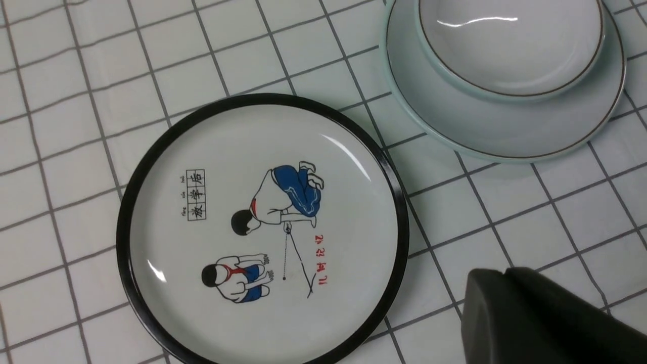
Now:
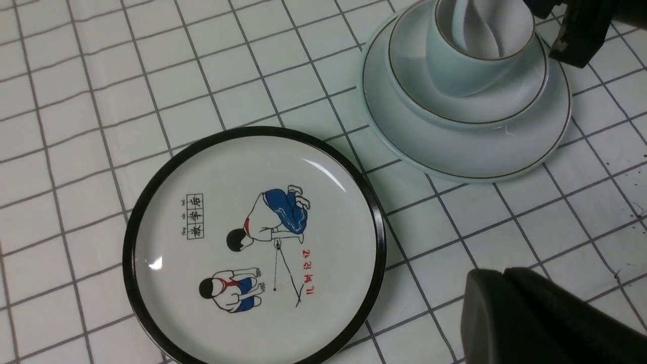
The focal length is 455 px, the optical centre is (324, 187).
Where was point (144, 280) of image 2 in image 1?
[140, 266]
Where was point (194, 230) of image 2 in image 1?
[195, 211]
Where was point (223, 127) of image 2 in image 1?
[226, 92]
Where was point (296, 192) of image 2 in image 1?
[308, 170]
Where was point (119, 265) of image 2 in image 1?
[113, 247]
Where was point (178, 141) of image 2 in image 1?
[176, 108]
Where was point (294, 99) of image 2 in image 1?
[307, 60]
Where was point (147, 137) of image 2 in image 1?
[142, 102]
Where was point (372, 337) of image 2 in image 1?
[390, 333]
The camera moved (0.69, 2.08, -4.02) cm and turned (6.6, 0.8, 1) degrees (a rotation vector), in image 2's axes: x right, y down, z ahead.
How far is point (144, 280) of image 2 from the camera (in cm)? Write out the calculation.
In image 1: (140, 266)
Lens distortion: small
Corrected for the turn = (140, 266) rotated by (-6.6, -0.8, -1) degrees = (129, 325)
Parallax in y = 325 - 280 = 45 px
Pixels from centre = 325 - 187 = 138 px
Depth = (focal length * move down - pixels from centre * move ahead) / parallax = (455 * 2.08 - 138 * (-4.02)) / 45 = (946.4 - (-554.76)) / 45 = 1501.16 / 45 = 33.4 cm
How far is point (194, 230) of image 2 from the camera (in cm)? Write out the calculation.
In image 1: (195, 211)
Lens distortion: small
Corrected for the turn = (195, 211) rotated by (-6.6, -0.8, -1) degrees = (187, 267)
Parallax in y = 267 - 230 = 37 px
Pixels from centre = 267 - 187 = 80 px
Depth = (focal length * move down - pixels from centre * move ahead) / parallax = (455 * 2.08 - 80 * (-4.02)) / 37 = (946.4 - (-321.6)) / 37 = 1268 / 37 = 34.3 cm
